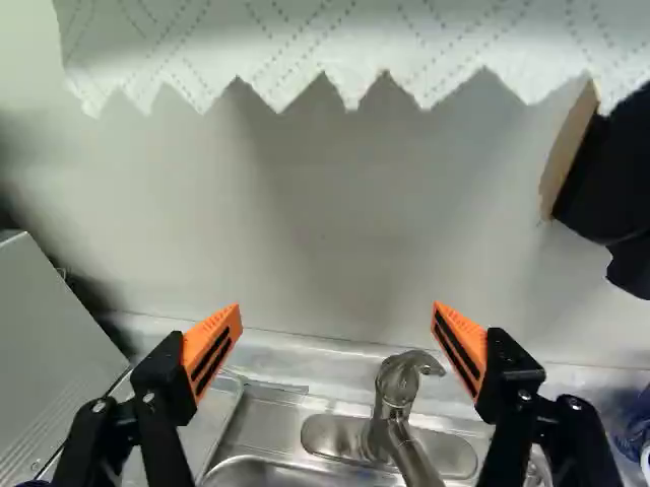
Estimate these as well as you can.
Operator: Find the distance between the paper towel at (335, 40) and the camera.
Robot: ~64 mm
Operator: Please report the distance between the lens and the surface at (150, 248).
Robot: ~378 mm
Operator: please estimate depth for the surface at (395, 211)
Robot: ~280 mm
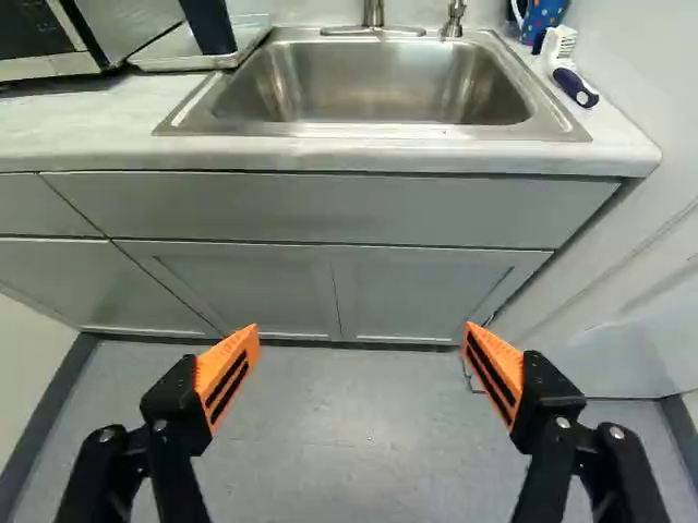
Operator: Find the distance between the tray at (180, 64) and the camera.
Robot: ~494 mm
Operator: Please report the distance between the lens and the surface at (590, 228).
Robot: ~454 mm
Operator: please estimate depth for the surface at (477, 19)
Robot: ~657 mm
